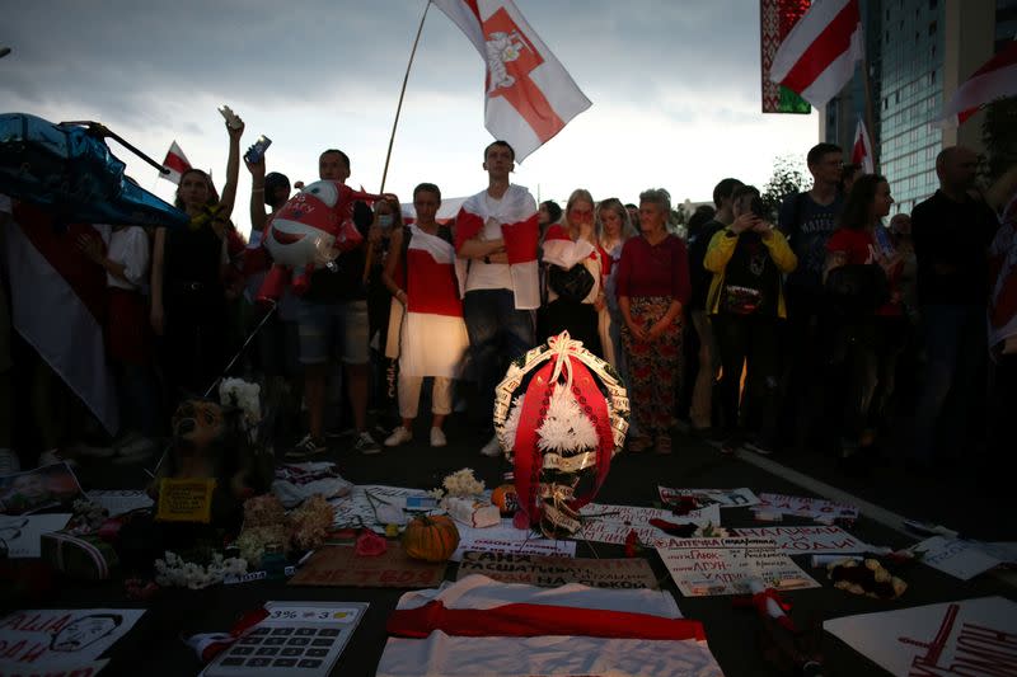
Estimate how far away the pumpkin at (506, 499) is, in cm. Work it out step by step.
Opposite edges: (504, 483), (504, 515)
Actual span ≈ 18.2 cm
Span in the image = 515 − 483 = 32 px
Focal length ≈ 650 px
Depth = focal length × actual span / span in the image = 650 × 18.2 / 32 = 369.7 cm
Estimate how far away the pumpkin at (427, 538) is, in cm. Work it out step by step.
Opposite edges: (402, 538), (459, 538)
Actual span ≈ 26.0 cm
Span in the image = 459 − 402 = 57 px
Depth = focal length × actual span / span in the image = 650 × 26.0 / 57 = 296.5 cm
